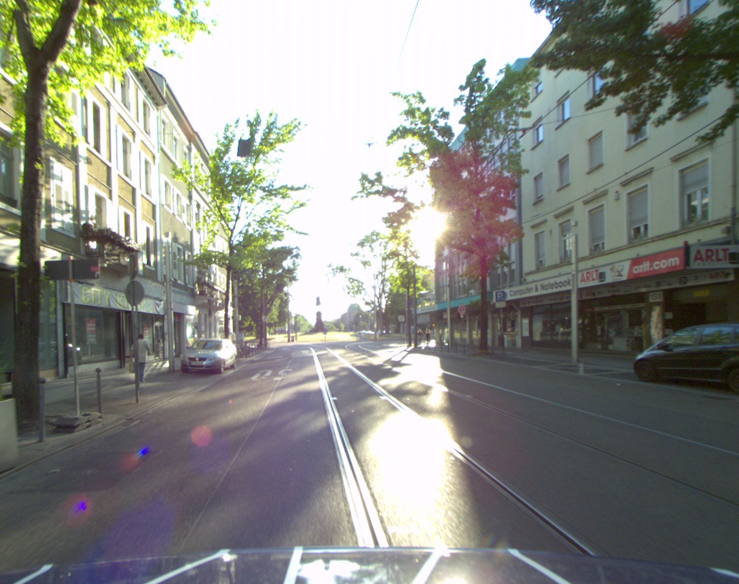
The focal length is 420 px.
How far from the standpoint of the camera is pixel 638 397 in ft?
37.1

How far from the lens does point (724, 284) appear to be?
1671 centimetres

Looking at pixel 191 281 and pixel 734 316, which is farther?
pixel 191 281

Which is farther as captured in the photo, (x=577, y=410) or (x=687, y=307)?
(x=687, y=307)

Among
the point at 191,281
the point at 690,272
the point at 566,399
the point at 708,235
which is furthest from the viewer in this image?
the point at 191,281

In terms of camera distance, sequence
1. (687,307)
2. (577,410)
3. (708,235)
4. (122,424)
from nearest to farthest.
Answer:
1. (122,424)
2. (577,410)
3. (708,235)
4. (687,307)

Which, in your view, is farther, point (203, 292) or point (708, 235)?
point (203, 292)

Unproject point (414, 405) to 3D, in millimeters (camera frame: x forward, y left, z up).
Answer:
(9431, -934, -2570)

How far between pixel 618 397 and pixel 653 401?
648 mm

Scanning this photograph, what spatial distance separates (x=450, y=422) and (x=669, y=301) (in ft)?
49.9

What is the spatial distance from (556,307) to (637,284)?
10217 millimetres

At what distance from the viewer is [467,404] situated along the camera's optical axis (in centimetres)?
987

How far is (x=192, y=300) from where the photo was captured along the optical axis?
1168 inches

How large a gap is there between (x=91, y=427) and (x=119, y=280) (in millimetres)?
12983

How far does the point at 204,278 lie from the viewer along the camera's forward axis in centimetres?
3103

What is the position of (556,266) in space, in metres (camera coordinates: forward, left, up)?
(26.60, -10.39, 1.26)

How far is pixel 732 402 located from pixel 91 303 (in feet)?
63.0

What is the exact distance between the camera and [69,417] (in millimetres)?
7517

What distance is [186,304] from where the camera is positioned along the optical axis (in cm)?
2812

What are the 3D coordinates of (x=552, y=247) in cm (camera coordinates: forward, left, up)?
(2714, -1031, 240)

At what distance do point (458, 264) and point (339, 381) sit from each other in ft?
104

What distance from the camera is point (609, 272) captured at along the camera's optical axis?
19.5 metres

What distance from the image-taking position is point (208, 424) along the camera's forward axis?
741cm
